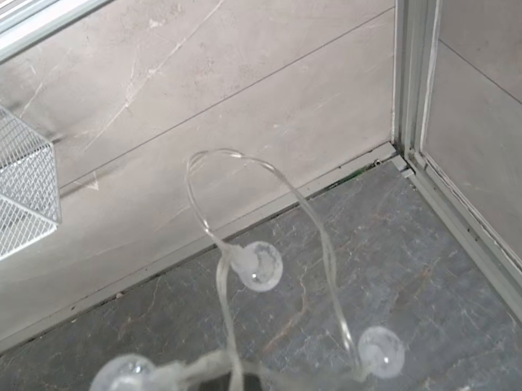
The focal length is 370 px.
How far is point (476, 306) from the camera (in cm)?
45.1
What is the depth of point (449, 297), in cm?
46.5
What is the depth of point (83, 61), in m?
0.351
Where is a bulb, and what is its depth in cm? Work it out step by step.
Position in the image: (382, 350)
Opposite edges: (358, 352), (404, 352)
Size in pixels = 404 - 358 = 46 px
Actual size ≈ 5.4 cm
Depth = focal length · actual size / size in pixels = 370 · 5.4 / 46 = 43.4 cm
